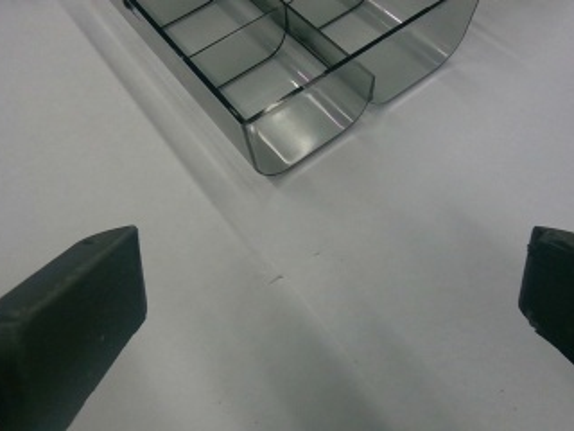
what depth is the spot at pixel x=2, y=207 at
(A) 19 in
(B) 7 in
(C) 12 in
(B)
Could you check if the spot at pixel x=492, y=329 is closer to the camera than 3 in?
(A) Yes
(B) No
(B)
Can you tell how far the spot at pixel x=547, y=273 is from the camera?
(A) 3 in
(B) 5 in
(A)
